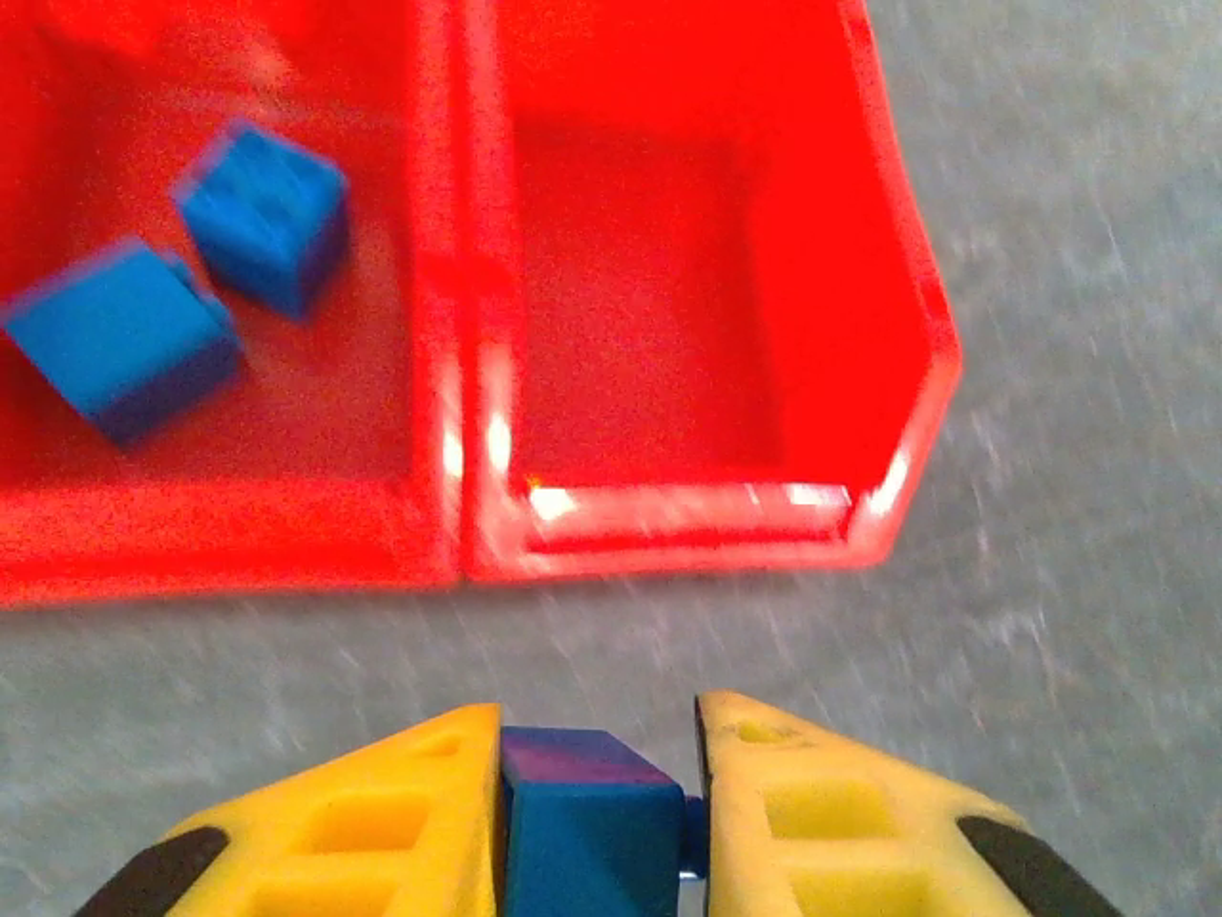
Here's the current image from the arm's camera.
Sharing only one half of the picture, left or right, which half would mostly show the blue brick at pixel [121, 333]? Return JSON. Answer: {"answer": "left"}
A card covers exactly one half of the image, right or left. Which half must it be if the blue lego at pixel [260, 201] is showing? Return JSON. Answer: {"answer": "right"}
